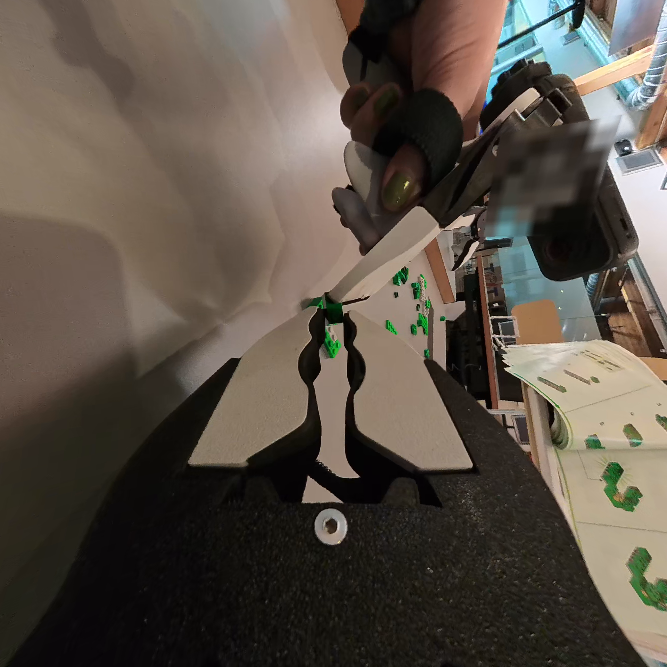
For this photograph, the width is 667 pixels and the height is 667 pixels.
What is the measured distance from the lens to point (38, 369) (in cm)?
8.6

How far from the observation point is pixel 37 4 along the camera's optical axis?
95 mm

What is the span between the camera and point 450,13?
0.385 feet

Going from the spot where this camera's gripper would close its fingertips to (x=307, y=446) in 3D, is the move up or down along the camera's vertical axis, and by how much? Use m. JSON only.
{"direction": "down", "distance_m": 0.038}

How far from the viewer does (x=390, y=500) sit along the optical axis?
0.056 meters

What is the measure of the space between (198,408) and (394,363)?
2.39 inches

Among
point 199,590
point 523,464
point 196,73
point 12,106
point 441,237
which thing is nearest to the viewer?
point 199,590

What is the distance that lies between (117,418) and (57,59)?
12.8cm

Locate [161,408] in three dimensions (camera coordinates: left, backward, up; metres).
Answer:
(0.071, -0.116, -0.031)

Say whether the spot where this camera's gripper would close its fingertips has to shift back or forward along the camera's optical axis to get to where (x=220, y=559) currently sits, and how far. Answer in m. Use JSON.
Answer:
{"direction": "back", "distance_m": 0.098}

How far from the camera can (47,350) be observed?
0.089 m

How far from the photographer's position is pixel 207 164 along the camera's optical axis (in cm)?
14.8

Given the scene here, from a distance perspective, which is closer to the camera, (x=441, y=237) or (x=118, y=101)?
(x=118, y=101)

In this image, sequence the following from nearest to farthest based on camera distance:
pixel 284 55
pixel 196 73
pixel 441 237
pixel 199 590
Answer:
pixel 199 590
pixel 196 73
pixel 284 55
pixel 441 237

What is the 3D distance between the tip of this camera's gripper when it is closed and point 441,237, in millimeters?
612

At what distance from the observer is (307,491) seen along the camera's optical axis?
0.190 meters

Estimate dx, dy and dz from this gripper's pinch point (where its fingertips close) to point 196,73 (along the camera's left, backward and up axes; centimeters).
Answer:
(7.3, -0.5, 12.8)

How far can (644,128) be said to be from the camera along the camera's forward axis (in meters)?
3.811

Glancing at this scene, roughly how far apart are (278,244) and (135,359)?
11.5 centimetres

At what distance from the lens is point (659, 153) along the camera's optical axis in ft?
12.662

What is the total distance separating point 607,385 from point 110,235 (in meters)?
0.569

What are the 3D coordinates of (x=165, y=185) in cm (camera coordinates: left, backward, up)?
(7.7, -12.7, 6.7)

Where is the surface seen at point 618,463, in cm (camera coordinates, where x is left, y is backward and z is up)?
(-38.5, -37.8, -17.6)

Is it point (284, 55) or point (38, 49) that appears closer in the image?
point (38, 49)

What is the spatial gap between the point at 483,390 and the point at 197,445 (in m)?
1.880

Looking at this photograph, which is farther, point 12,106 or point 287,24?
point 287,24

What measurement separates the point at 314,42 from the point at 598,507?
0.627m
